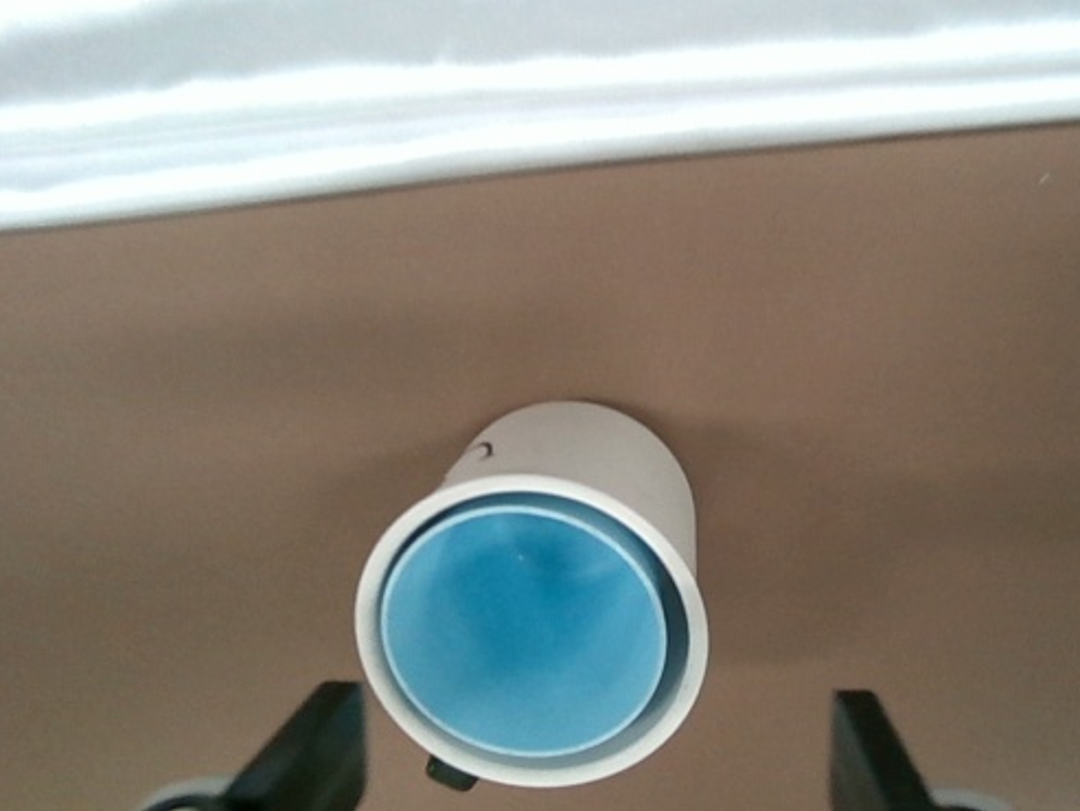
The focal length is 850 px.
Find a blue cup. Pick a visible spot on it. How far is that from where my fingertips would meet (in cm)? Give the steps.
Where the fingertips would meet: at (599, 733), depth ≈ 16.4 cm
Blue cup: at (522, 617), depth ≈ 21.9 cm
Forward = object depth − fingertip depth = 21.9 − 16.4 = 5.5 cm
Right of the fingertips ≈ -2.3 cm
Down from the fingertips ≈ -1.0 cm
Straight-line distance = √(forward² + right² + down²) = √(5.5² + (-2.3)² + (-1.0)²) = 6.0 cm
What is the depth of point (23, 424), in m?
0.297
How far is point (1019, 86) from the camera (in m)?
0.243
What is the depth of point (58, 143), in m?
0.262
